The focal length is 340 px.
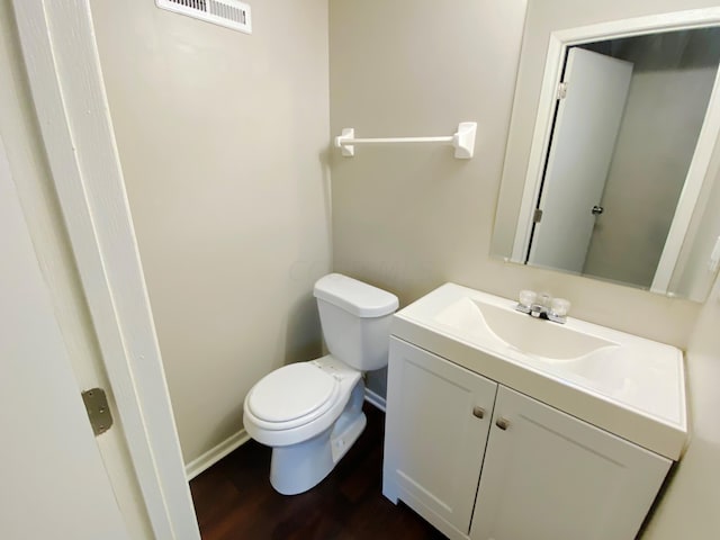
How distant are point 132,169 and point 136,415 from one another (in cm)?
92

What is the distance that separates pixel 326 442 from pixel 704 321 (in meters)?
1.40

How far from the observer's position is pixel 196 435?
1541 mm

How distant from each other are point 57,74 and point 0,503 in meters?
0.51

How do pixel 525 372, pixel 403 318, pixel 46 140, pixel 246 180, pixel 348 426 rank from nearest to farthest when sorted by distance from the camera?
pixel 46 140
pixel 525 372
pixel 403 318
pixel 246 180
pixel 348 426

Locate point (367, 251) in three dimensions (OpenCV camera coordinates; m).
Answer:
(0.04, -0.10, 1.76)

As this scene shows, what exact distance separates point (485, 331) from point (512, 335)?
10 cm

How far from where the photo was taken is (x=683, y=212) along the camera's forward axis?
0.96 meters

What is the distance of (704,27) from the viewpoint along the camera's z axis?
2.82 ft

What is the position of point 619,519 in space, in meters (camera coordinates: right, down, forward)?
(0.65, 0.62, 0.84)

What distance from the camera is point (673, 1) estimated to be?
878mm

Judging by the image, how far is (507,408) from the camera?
38.1 inches

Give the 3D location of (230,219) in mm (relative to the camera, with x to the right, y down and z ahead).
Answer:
(-554, -213, 1429)

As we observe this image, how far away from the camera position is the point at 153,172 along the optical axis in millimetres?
1179

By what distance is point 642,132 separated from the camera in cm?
99

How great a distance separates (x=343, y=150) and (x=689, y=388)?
152cm

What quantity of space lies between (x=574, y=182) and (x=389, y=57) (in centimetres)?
89

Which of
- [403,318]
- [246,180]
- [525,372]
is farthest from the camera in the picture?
[246,180]

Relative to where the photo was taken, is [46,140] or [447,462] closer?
[46,140]

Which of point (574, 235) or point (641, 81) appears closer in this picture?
point (641, 81)

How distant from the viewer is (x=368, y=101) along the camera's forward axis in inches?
60.2

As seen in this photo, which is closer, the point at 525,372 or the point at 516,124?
the point at 525,372

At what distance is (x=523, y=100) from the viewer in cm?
114
